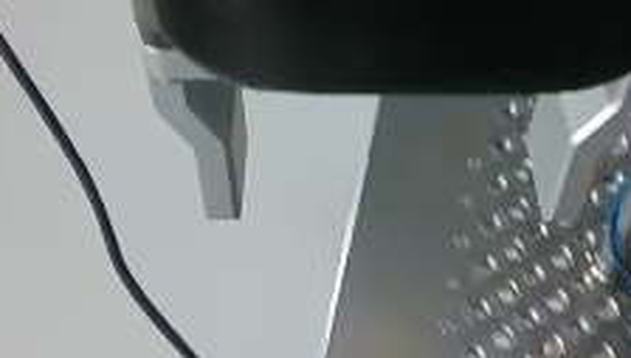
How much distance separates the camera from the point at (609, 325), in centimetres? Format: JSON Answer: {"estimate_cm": 35.4}
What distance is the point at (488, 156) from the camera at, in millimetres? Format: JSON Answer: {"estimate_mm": 397}
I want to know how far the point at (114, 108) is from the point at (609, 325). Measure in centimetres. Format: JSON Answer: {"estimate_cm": 26.9}
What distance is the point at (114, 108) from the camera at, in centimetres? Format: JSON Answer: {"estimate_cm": 45.7}
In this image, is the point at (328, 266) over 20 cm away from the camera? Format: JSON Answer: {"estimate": true}
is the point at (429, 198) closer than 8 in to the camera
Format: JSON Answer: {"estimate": false}
